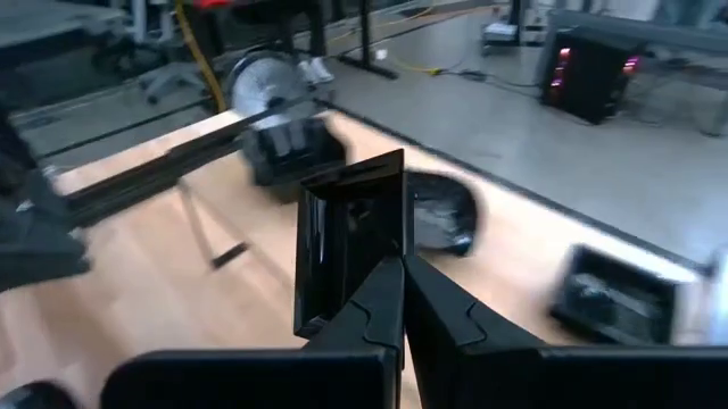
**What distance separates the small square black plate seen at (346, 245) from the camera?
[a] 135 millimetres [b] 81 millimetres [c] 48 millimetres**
[a]

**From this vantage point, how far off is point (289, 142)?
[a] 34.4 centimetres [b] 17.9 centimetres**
[a]

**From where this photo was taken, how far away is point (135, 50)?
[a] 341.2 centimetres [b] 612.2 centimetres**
[a]

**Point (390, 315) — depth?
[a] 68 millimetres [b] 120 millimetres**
[a]

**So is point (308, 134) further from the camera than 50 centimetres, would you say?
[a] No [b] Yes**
[a]

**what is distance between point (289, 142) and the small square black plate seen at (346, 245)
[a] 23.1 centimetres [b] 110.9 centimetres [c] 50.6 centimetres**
[a]

